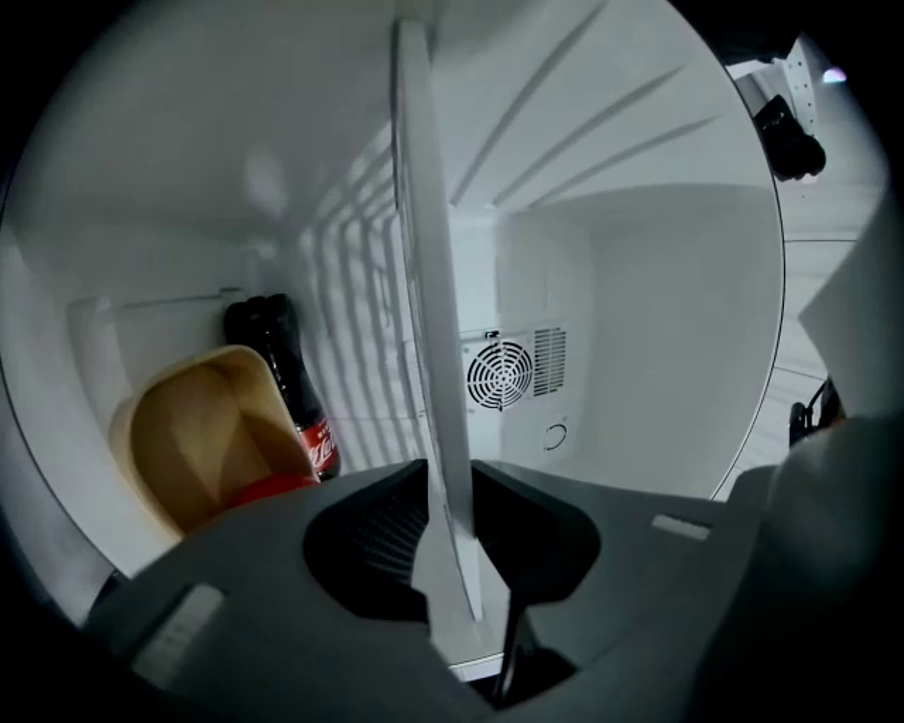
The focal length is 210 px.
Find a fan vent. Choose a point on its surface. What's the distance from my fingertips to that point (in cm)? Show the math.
Where the fingertips would meet: at (464, 454), depth: about 11.0 cm
Fan vent: at (500, 373), depth: about 23.7 cm
Forward = object depth - fingertip depth = 23.7 - 11.0 = 12.7 cm
Right of the fingertips: about 4.9 cm
Down from the fingertips: about -3.4 cm
Total distance = sqrt(forward^2 + right^2 + down^2) = sqrt(12.7^2 + 4.9^2 + (-3.4)^2) = 14.0 cm
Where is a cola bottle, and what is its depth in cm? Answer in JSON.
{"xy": [264, 325], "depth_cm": 13.5}
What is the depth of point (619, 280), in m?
0.20
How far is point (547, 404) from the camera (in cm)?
26.3
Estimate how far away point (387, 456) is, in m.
0.24
